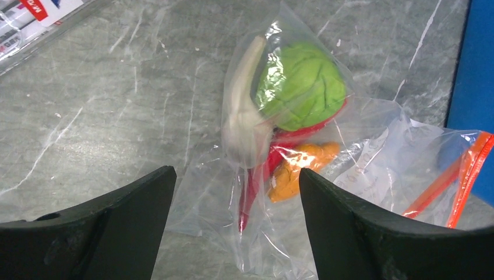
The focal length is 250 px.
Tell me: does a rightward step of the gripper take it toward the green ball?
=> yes
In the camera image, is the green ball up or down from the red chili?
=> up
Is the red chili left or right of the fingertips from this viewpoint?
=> right
